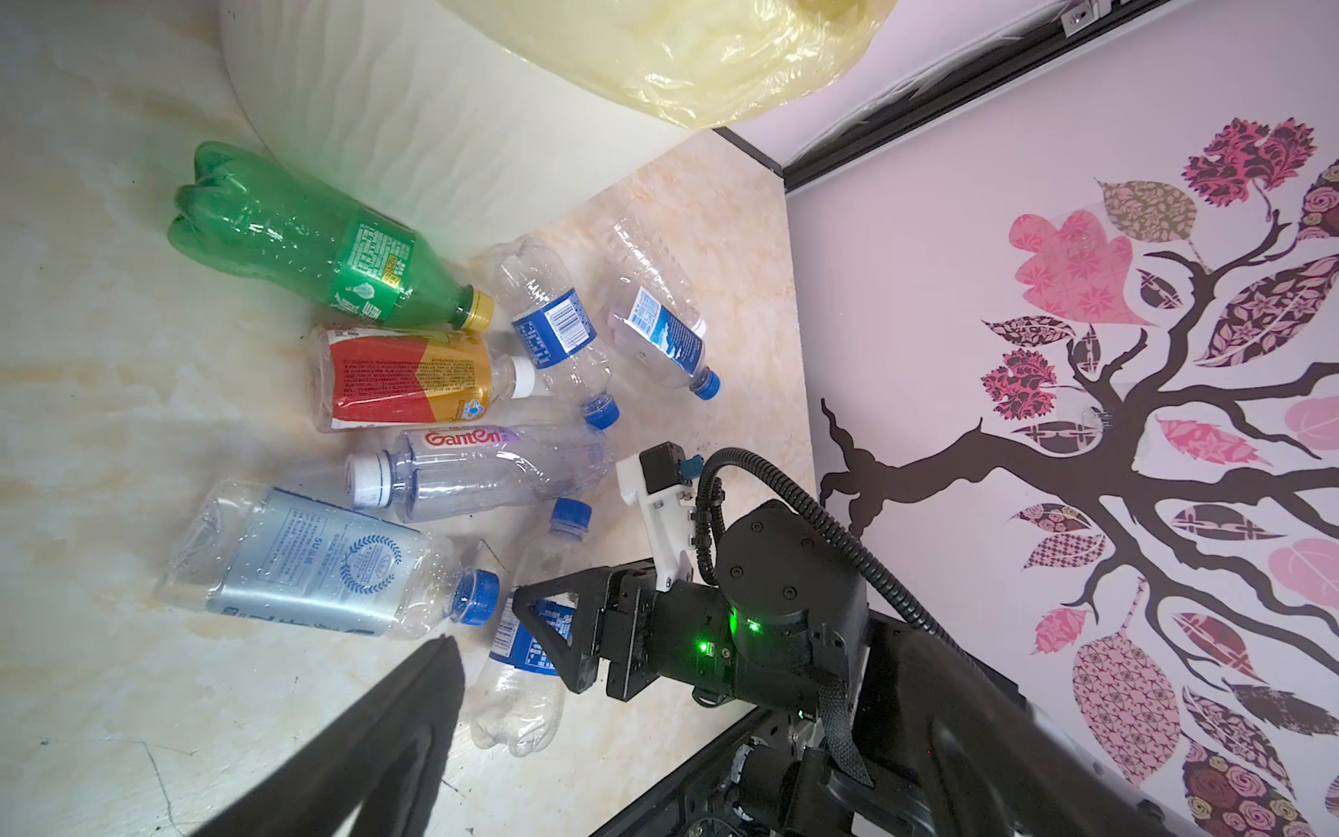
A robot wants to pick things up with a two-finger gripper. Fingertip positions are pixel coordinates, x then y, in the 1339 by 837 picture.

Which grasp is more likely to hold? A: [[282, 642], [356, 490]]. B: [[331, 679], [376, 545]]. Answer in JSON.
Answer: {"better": "A", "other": "finger_hits_object"}

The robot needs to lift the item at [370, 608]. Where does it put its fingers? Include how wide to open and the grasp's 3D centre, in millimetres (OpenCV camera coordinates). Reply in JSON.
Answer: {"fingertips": [[297, 646], [390, 503]], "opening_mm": 79, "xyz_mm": [-191, 92, 270]}

